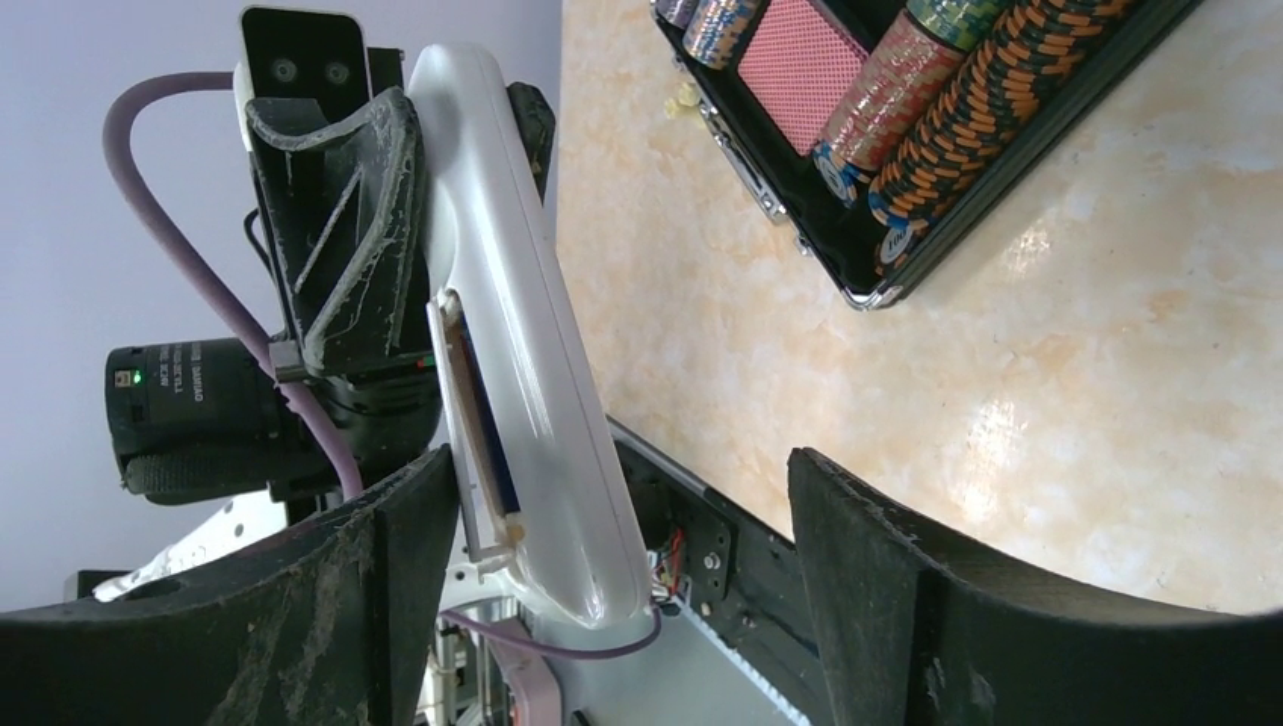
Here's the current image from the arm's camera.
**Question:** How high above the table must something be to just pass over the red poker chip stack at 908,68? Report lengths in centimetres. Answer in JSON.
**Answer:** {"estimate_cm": 4.9}

